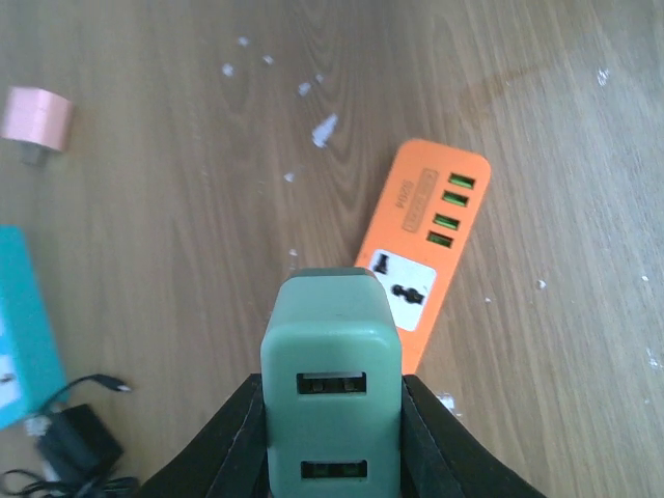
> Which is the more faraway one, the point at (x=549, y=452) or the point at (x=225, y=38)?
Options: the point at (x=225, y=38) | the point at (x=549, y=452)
the point at (x=225, y=38)
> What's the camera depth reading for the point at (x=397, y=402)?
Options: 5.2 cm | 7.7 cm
7.7 cm
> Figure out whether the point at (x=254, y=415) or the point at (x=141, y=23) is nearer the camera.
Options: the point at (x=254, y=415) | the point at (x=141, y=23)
the point at (x=254, y=415)
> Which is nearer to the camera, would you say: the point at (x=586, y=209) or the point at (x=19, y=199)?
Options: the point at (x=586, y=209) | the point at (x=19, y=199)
the point at (x=586, y=209)
